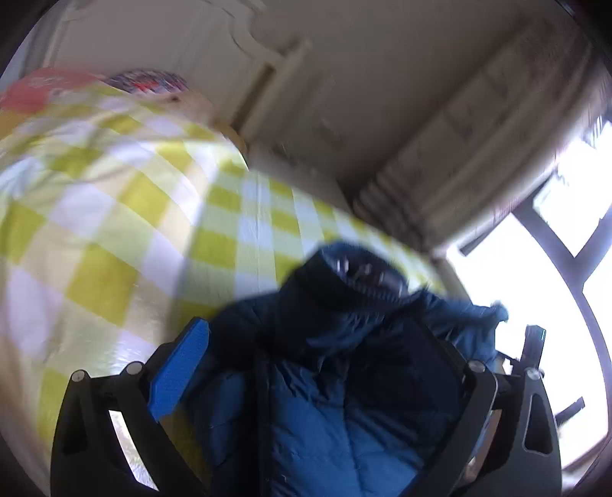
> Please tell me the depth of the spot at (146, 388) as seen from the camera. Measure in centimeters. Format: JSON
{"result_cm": 5.7}
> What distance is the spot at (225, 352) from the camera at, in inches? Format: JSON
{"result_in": 7.5}
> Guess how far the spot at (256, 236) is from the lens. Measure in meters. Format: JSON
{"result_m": 0.350}
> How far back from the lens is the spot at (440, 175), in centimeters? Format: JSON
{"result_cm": 93.9}
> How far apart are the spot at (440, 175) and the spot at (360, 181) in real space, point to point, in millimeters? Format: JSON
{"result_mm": 533}
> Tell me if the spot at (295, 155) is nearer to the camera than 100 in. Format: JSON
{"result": true}
